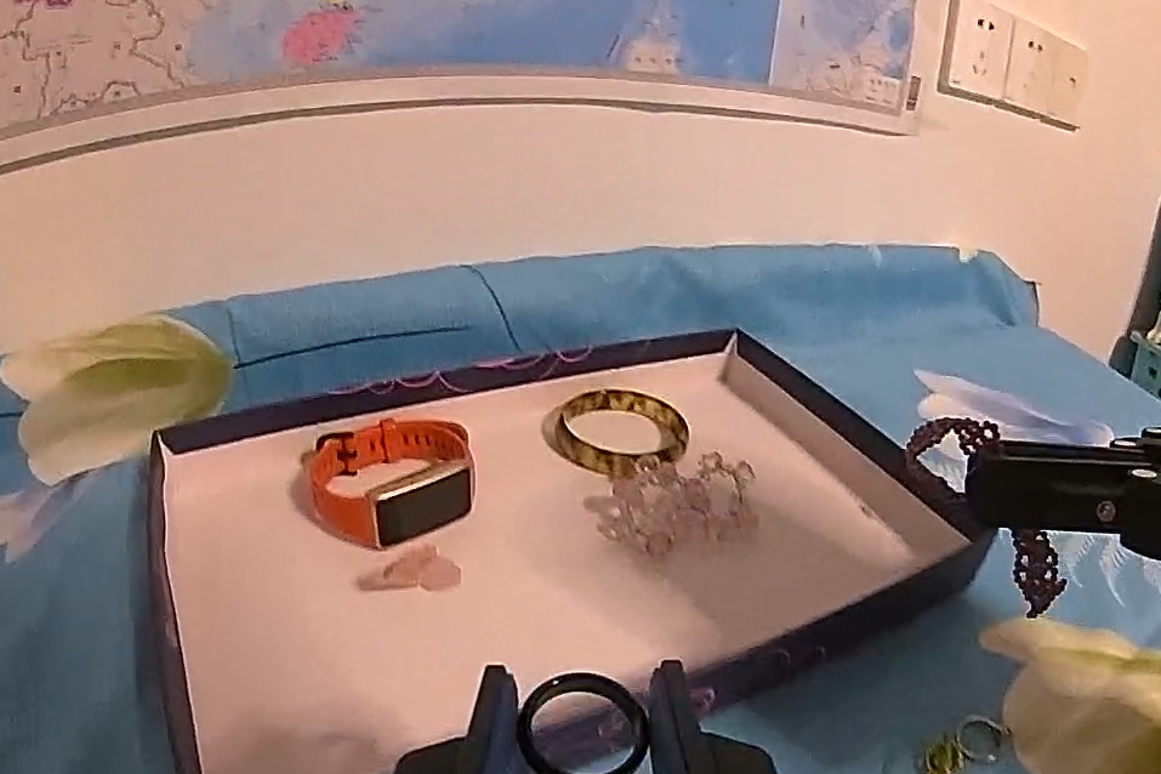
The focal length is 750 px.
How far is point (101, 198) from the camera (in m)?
0.285
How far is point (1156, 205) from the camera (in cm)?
72.3
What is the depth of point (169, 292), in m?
0.328
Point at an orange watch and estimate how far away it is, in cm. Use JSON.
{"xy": [426, 500], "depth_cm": 27.1}
